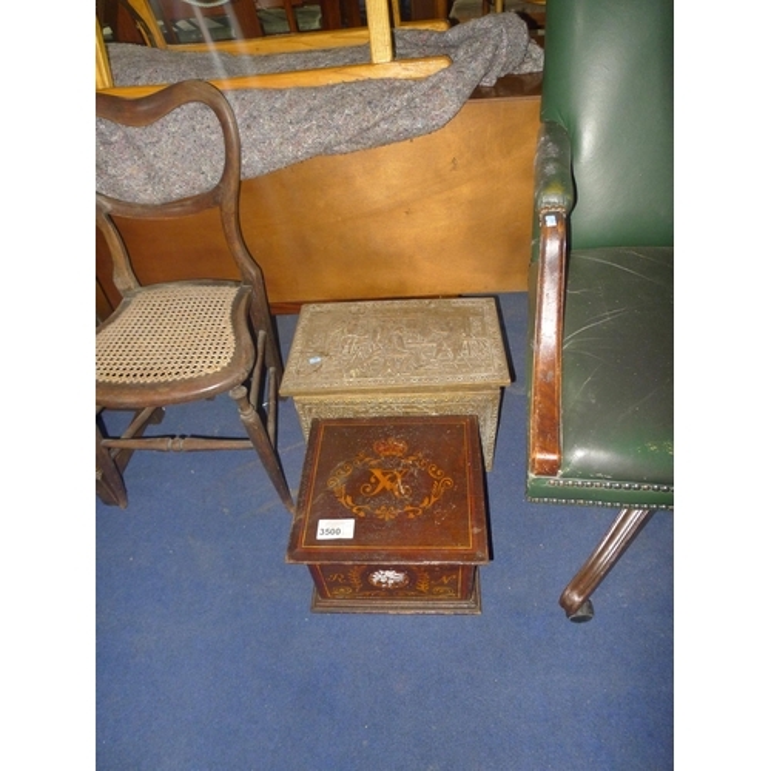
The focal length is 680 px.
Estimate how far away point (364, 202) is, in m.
1.58
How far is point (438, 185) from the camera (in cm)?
155.2
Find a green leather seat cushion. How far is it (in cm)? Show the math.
Position in the image: (620, 364)
Opposite edges: (617, 478), (620, 250)
Apparent size = √((620 - 617)² + (478 - 250)²) = 228 px
Real size ≈ 36.7 cm
Distance = focal length × real size / apparent size = 680 × 36.7 / 228 = 109.5 cm
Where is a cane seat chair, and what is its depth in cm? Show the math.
Position in the image: (182, 318)
Opposite edges: (176, 84), (188, 447)
Apparent size = √((188 - 176)² + (447 - 84)²) = 363 px
Real size ≈ 71.9 cm
Distance = focal length × real size / apparent size = 680 × 71.9 / 363 = 134.7 cm
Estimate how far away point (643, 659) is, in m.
1.24
